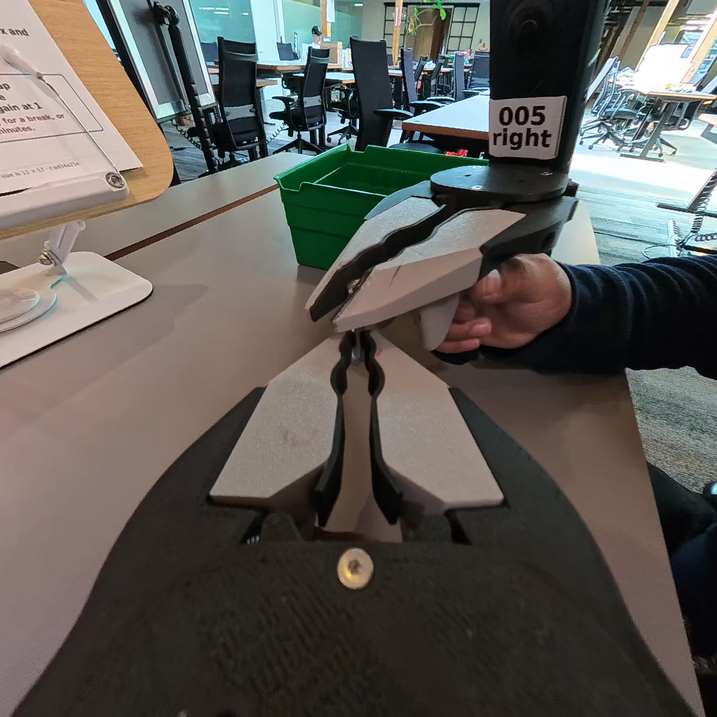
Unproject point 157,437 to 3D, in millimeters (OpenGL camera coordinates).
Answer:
(-143, -56, -213)

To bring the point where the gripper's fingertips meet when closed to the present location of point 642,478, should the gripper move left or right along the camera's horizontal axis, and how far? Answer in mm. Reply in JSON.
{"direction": "right", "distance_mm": 196}

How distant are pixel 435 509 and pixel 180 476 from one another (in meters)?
0.06

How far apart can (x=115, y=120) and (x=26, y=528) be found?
0.31m

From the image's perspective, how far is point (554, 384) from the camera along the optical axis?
26.3 centimetres

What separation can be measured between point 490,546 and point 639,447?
250 millimetres

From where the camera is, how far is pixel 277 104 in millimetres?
4306

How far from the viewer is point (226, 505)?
0.208ft

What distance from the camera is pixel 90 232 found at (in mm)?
436

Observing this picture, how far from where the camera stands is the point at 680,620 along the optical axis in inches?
6.03

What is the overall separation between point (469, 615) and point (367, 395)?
20.2cm

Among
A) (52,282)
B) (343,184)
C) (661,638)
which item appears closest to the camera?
(661,638)

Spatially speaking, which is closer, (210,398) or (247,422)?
(247,422)

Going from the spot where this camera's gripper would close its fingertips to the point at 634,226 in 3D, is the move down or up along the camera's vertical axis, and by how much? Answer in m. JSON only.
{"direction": "up", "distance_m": 1.133}

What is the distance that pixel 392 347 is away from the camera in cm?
11.6

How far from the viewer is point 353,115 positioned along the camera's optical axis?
414.4 cm

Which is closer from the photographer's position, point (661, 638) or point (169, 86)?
point (661, 638)

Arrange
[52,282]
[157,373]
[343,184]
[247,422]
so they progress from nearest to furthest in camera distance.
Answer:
1. [247,422]
2. [157,373]
3. [52,282]
4. [343,184]

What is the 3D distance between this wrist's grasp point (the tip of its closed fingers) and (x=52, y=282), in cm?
38.4

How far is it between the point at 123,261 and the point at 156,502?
0.44m

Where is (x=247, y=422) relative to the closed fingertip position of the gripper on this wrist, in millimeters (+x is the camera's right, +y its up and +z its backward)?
(-30, -32, 70)

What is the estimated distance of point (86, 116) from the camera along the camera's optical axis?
0.24 m

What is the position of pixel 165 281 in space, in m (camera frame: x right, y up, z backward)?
(-0.228, 0.091, -0.355)

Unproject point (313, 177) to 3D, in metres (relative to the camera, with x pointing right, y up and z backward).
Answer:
(-0.059, 0.236, -0.393)

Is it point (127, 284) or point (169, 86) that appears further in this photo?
point (169, 86)

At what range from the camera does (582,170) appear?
12.692ft

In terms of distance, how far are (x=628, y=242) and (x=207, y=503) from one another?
10.783 feet
